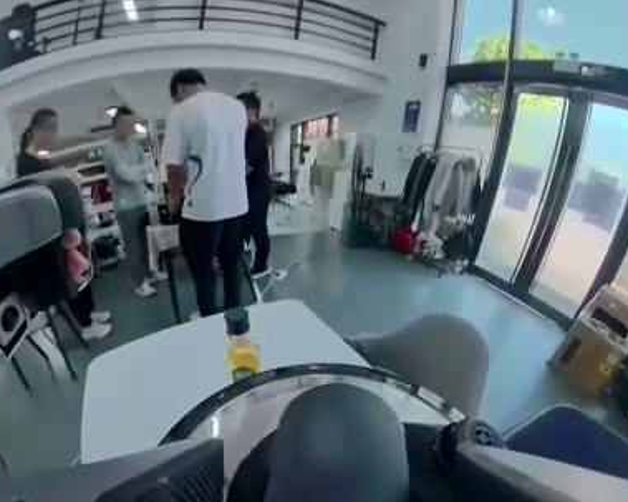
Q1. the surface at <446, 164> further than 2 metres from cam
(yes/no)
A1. Yes

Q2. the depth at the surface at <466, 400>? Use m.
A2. 0.542 metres from the camera.

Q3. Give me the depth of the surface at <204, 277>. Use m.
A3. Looks like 1.769 metres.

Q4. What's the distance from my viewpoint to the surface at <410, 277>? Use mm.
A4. Depth: 3177 millimetres.

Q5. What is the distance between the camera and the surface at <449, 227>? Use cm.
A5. It's about 342.9 centimetres away.

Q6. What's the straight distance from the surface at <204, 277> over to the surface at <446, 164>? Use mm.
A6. I'd say 3070 millimetres.

